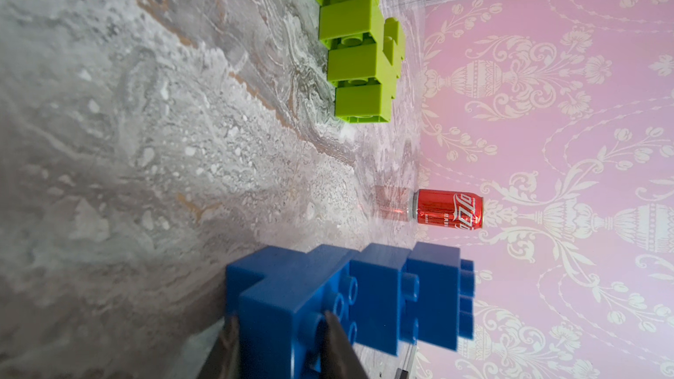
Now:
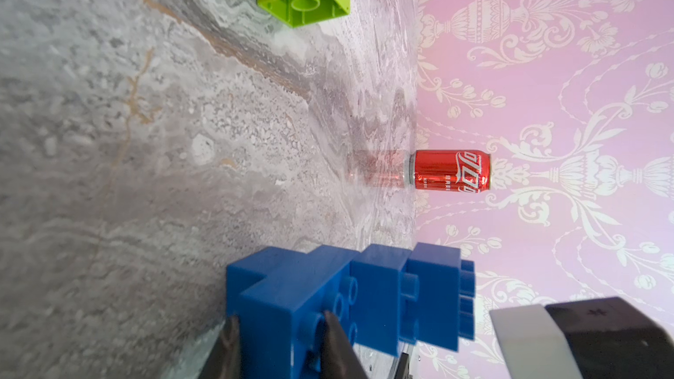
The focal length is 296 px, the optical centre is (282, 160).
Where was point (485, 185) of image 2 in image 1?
[478, 224]
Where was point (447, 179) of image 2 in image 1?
[445, 216]
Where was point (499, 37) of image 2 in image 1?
[492, 95]
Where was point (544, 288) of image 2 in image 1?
[529, 319]
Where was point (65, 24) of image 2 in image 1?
[276, 159]
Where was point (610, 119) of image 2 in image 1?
[585, 172]
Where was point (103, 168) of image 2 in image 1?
[281, 226]
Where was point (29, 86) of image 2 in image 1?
[267, 191]
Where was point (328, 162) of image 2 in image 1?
[362, 208]
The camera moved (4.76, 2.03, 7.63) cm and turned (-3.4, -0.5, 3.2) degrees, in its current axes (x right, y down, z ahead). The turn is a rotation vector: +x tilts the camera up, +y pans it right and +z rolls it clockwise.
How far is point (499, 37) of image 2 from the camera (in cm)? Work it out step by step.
Match in image 1: (492, 95)
Lens distortion: small, but non-square pixels can throw off triangulation
Depth ≈ 56.9 cm
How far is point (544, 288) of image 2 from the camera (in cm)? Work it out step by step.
Match in image 1: (529, 319)
Lens distortion: small, but non-square pixels can throw off triangulation
Depth ≈ 55.7 cm
